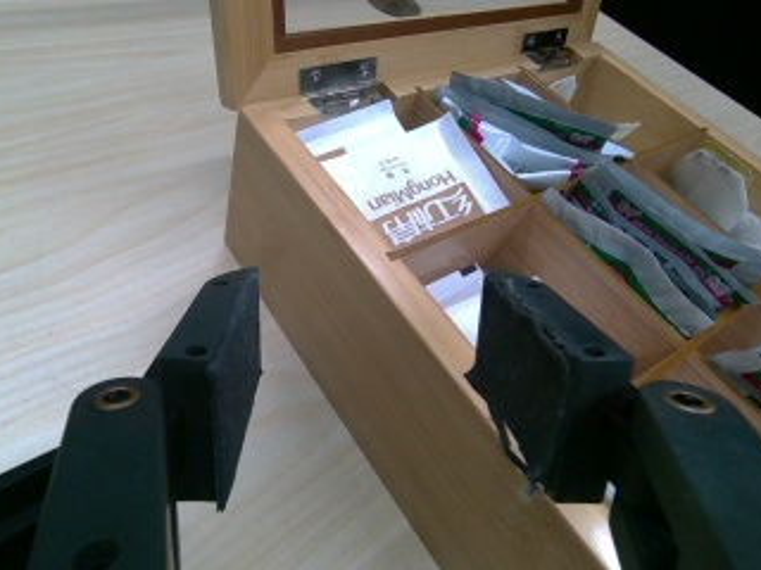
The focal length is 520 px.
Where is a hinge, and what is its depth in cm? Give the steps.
Pixel: (341, 84)
Opposite edges: (336, 65), (344, 112)
Size in the image = √((344 − 336)² + (112 − 65)²) = 48 px
Actual size ≈ 1.9 cm
Distance = focal length × actual size ÷ size in the image = 520 × 1.9 ÷ 48 = 20.6 cm
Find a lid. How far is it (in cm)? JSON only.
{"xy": [277, 36], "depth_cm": 18.3}
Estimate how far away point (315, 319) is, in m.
0.190
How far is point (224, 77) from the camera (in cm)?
18.4
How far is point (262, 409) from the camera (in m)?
0.197
